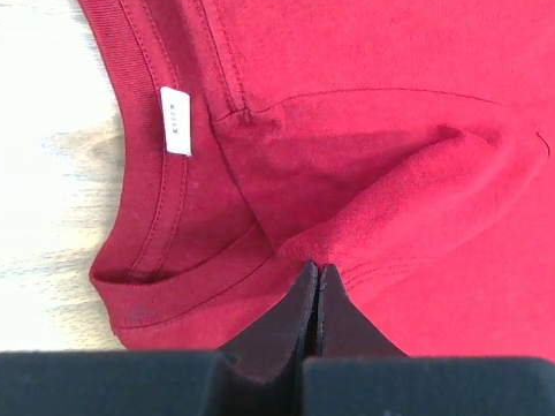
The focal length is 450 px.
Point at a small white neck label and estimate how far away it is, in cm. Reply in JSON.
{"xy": [176, 101], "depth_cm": 19.8}
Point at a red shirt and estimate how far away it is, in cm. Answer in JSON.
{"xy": [457, 118], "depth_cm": 26.4}
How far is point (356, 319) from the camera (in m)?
0.096
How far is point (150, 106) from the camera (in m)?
0.195
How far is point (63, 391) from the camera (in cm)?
3.2
